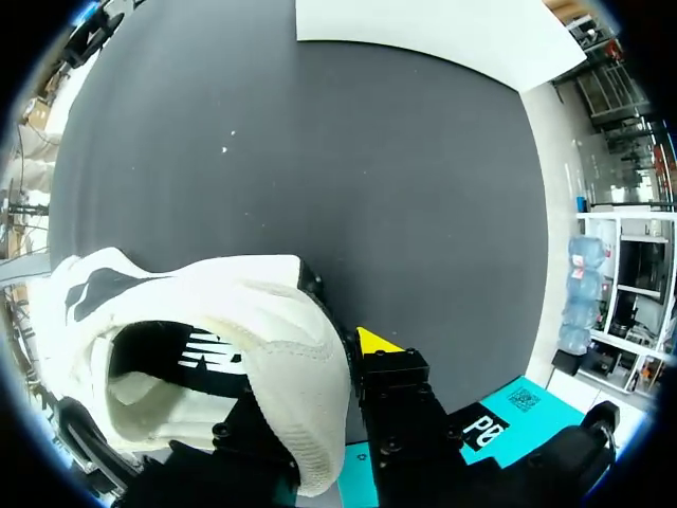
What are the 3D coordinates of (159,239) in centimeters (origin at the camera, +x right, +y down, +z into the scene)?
(-14.6, -0.8, 13.7)

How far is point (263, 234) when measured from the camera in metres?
0.151

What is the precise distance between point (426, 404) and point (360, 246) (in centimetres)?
11.8

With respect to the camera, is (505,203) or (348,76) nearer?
(348,76)

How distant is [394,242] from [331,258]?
0.048 meters

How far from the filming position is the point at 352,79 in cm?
15.1

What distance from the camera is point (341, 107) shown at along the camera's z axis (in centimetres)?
15.2

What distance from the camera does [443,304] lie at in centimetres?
17.6

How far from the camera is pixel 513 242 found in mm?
186

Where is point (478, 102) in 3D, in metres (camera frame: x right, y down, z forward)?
(0.152, -0.162, 0.171)

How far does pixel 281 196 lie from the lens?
0.151 m

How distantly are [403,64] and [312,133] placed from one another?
0.126m

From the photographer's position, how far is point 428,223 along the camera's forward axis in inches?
6.64

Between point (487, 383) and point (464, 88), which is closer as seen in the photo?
point (464, 88)

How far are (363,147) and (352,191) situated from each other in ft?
0.117

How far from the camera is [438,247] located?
0.562 ft

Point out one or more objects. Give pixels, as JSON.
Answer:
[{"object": "padded heel collar", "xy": [302, 350]}]

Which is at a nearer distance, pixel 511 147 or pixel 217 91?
pixel 217 91
